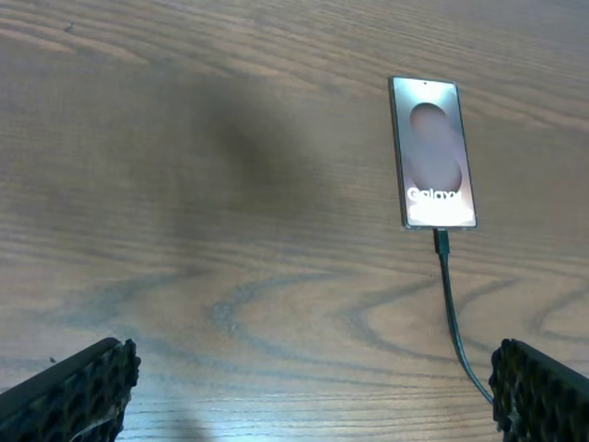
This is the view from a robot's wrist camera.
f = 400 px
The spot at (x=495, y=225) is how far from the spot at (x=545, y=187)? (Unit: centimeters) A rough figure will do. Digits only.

9

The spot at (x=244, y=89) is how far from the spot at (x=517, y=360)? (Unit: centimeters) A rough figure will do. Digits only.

34

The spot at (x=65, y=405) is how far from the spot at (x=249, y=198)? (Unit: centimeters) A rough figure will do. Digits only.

27

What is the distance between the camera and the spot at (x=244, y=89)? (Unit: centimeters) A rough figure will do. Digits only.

37

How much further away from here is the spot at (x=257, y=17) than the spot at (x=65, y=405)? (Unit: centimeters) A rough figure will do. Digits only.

32

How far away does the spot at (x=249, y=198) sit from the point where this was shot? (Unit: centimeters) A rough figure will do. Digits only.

35

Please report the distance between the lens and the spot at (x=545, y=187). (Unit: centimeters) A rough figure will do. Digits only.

43

